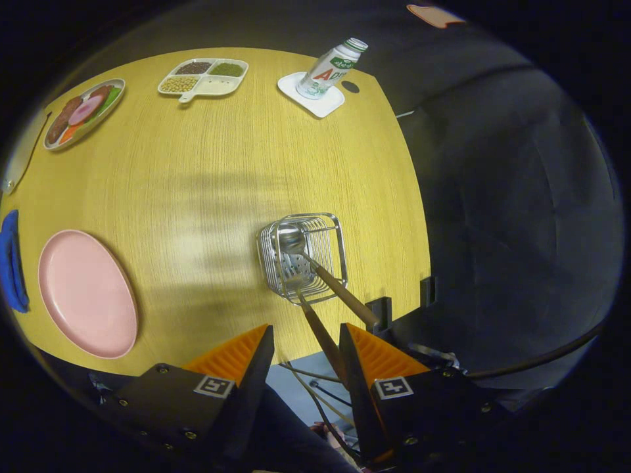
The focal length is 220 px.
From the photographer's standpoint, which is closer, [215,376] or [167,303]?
[215,376]

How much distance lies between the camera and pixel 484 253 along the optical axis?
25.29 inches

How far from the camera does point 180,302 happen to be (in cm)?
24.8

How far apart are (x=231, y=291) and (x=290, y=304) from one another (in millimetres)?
98

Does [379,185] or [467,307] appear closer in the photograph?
[379,185]

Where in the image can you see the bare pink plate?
[87,292]

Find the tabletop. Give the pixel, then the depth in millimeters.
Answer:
[202, 190], 280 millimeters

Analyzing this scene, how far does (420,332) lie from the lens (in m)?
1.03

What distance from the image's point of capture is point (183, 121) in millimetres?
267

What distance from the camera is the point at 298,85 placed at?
1.166 ft

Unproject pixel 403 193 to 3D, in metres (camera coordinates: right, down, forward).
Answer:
(0.215, -0.122, 0.485)

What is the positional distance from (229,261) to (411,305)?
0.43 m

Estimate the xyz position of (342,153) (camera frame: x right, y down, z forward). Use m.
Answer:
(0.054, -0.194, 0.405)

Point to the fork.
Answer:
[315,328]

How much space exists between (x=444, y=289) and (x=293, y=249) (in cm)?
85.9

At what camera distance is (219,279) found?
27.9cm

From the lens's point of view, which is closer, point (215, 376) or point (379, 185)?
point (215, 376)

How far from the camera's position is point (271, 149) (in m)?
0.34

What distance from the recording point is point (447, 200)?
0.71m

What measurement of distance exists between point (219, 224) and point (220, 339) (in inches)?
7.80

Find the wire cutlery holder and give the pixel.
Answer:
(302, 255)
